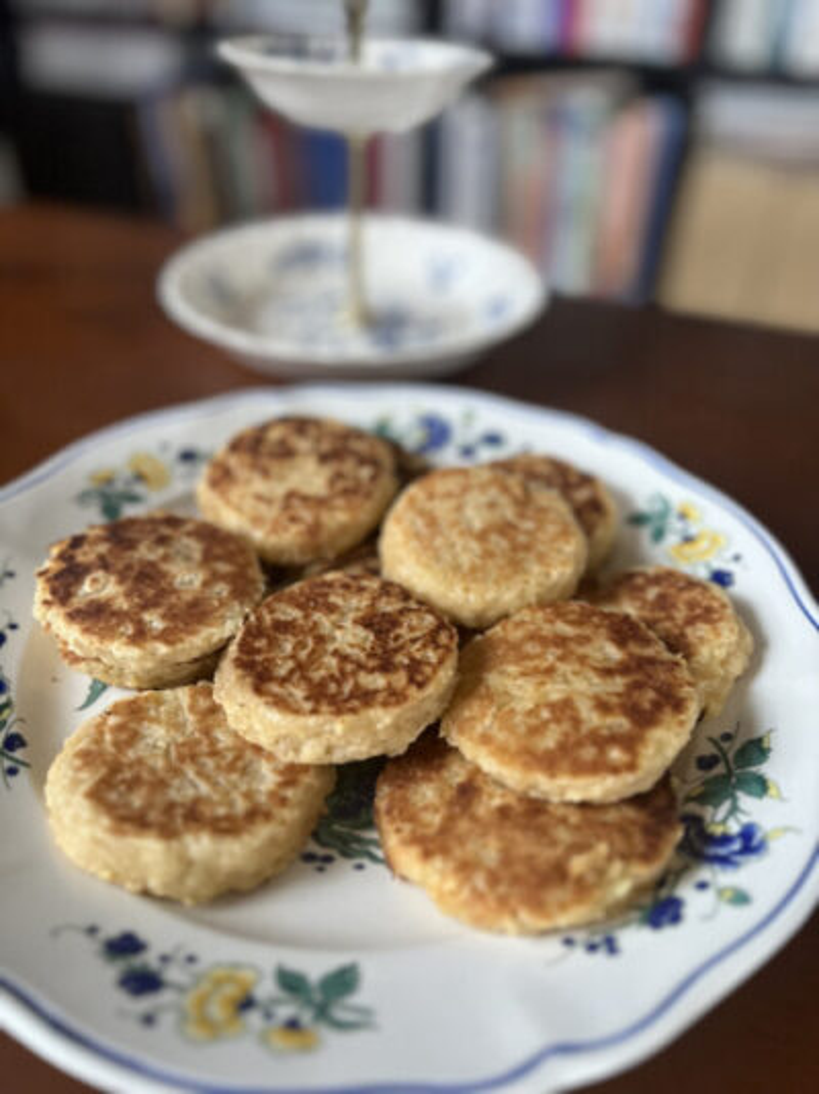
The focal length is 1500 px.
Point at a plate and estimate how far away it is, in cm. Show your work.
Position in the image: (310, 296)
Edges: (158, 291), (543, 300)
Apparent size = √((543 - 158)² + (300 - 291)²) = 385 px
Physical size ≈ 15.4 cm
Distance from the camera = focal length × physical size / apparent size = 1500 × 15.4 / 385 = 60.0 cm
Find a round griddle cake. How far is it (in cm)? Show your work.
Position in the image: (514, 843)
Edges: (375, 818), (658, 871)
Apparent size = √((658 - 375)² + (871 - 818)²) = 288 px
Physical size ≈ 6.9 cm
Distance from the camera = focal length × physical size / apparent size = 1500 × 6.9 / 288 = 35.9 cm
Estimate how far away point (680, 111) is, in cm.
82.0
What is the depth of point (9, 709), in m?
0.400
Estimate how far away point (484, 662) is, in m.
0.399
